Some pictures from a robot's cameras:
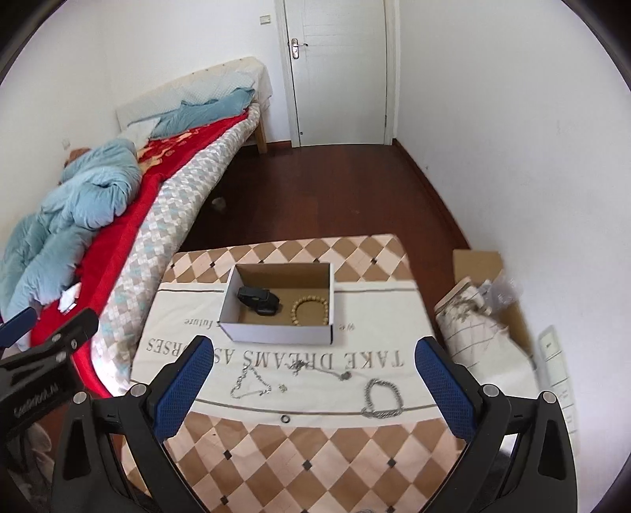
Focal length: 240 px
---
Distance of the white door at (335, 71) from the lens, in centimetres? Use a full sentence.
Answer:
Looking through the camera, the white door at (335, 71) is about 151.4 centimeters away.
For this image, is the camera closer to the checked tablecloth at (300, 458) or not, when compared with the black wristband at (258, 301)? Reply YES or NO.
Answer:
YES
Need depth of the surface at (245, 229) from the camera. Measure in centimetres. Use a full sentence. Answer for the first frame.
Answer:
The distance between the lens and the surface at (245, 229) is 132.2 centimeters.
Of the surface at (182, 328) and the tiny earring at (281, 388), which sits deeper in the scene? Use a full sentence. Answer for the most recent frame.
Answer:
Comparing the tiny earring at (281, 388) and the surface at (182, 328), the more distant object is the surface at (182, 328).
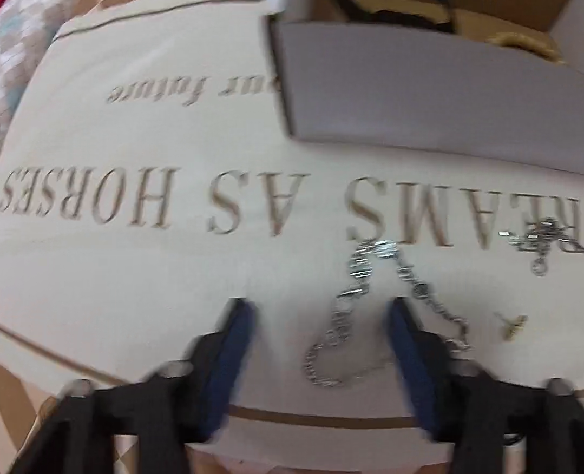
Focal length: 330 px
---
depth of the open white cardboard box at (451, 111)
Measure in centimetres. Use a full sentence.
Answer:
The depth of the open white cardboard box at (451, 111) is 10.6 centimeters.
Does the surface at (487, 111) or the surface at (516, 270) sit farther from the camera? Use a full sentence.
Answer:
Of the pair the surface at (487, 111) and the surface at (516, 270), the one farther out is the surface at (516, 270).
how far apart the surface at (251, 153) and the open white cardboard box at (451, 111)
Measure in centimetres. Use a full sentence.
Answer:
Going straight from the surface at (251, 153) to the open white cardboard box at (451, 111) covers 8.7 centimeters.
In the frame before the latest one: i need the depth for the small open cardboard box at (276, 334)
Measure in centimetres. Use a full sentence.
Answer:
The depth of the small open cardboard box at (276, 334) is 36.8 centimeters.
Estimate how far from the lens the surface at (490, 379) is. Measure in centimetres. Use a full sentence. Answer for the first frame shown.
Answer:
In camera coordinates, the surface at (490, 379) has a depth of 50.0 centimeters.
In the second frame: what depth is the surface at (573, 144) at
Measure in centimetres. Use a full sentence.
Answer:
The distance from the camera to the surface at (573, 144) is 10.4 centimeters.
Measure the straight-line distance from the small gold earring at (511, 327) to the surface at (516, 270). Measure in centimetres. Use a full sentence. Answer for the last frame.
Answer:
The small gold earring at (511, 327) and the surface at (516, 270) are 2.6 centimeters apart.
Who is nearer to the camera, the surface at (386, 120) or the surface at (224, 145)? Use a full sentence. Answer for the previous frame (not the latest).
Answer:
Of the surface at (386, 120) and the surface at (224, 145), the camera is closer to the surface at (224, 145).
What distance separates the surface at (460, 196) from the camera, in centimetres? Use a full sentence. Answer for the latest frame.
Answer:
The surface at (460, 196) is at a depth of 13.3 centimeters.
